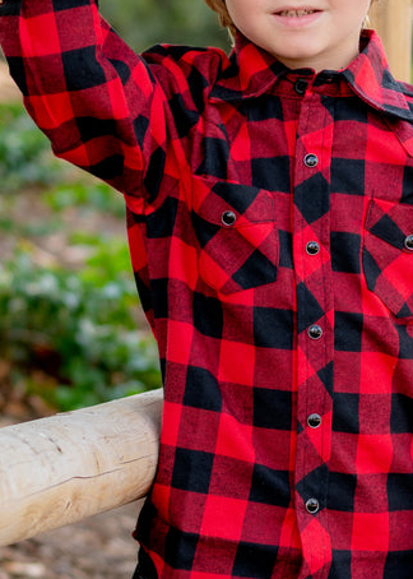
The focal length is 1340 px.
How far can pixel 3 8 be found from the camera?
4.51ft

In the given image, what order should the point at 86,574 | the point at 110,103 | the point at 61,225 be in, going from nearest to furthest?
the point at 110,103 → the point at 86,574 → the point at 61,225

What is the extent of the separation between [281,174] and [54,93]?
259 mm

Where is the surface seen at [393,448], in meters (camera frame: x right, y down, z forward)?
(0.20, 0.17, 1.47)

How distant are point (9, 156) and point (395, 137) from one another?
15.1 feet

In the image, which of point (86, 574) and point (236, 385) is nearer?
point (236, 385)

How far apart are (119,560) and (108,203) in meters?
3.12

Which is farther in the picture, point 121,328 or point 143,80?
point 121,328

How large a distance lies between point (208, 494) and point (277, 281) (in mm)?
238

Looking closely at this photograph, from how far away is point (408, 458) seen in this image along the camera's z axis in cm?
149

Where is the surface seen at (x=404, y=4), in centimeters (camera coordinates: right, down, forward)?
(27, -39, 185)

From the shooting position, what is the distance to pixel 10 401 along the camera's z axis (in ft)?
11.9

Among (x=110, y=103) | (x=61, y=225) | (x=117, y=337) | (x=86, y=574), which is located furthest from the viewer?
(x=61, y=225)

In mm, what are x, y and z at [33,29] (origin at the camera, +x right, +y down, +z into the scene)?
(-174, -261, 1355)

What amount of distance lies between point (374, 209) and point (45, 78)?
0.38 metres

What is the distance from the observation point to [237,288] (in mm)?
1427

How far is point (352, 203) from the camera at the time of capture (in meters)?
1.45

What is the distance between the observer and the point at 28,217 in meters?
5.62

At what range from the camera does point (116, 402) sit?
4.96 ft

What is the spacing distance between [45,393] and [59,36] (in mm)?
2356

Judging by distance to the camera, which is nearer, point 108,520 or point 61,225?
point 108,520

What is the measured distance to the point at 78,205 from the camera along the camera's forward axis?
593 centimetres

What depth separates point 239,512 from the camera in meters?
1.42
